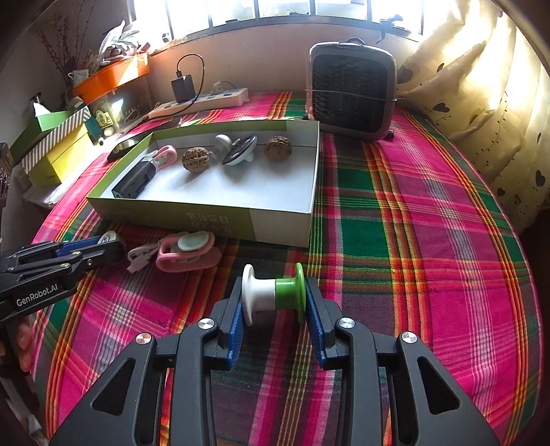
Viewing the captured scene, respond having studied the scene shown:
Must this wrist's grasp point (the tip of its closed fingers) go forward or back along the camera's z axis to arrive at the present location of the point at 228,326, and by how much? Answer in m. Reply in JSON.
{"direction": "back", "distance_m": 0.053}

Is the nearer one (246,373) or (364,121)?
(246,373)

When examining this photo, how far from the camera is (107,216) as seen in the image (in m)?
0.183

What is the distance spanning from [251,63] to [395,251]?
0.558 meters

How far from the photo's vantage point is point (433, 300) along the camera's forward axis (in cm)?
11.2

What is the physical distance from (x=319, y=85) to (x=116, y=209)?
27.0 cm

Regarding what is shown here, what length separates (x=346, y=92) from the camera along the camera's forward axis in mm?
206

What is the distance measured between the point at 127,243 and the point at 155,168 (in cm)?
10.6

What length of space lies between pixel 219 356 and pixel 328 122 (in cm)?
27.7

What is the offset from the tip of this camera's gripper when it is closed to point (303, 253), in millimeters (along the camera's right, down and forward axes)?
(20, -20, 19)

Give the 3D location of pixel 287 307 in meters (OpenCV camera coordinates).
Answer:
(0.007, 0.039, 0.103)

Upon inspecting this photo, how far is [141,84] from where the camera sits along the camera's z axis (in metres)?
0.452

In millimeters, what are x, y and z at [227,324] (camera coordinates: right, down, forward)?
(-18, 38, 78)

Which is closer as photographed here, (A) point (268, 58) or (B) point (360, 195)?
(B) point (360, 195)

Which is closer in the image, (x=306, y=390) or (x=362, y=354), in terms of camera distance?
(x=362, y=354)

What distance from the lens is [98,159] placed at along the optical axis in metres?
0.330

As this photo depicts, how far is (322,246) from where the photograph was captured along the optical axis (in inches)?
5.90

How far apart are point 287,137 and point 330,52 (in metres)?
0.126

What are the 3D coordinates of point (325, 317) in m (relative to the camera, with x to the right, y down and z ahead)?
(0.022, 0.037, 0.082)

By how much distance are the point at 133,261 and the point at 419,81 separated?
0.578 meters

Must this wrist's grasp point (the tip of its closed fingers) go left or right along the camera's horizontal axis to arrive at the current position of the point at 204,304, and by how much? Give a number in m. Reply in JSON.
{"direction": "left", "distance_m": 0.047}

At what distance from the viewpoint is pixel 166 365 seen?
6.4 cm

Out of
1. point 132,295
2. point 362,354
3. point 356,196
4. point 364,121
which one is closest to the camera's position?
point 362,354

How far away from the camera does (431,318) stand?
0.104 meters

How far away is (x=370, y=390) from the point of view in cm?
4.3

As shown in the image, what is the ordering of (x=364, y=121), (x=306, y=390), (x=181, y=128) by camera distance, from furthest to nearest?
1. (x=181, y=128)
2. (x=364, y=121)
3. (x=306, y=390)

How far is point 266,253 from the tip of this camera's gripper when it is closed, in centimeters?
2.9
